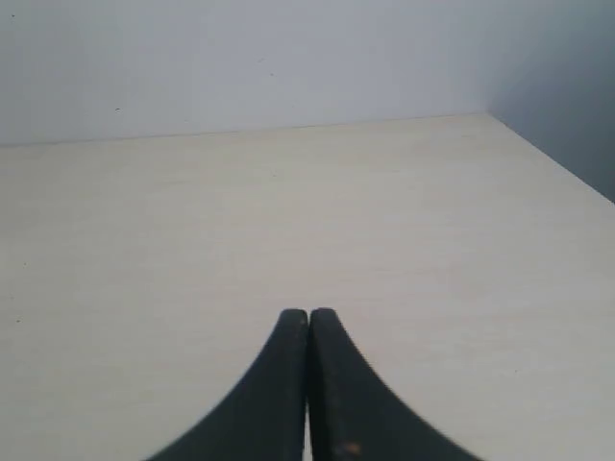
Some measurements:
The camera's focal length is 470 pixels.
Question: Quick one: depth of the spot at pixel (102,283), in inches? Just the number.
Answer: 15.9

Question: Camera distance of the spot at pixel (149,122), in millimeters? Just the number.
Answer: 653

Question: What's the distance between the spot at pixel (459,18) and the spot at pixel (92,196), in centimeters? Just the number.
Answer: 51.3

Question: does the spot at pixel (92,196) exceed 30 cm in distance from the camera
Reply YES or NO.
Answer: YES

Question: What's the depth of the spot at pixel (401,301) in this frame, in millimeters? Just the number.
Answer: 390

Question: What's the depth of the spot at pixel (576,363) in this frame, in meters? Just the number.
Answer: 0.340

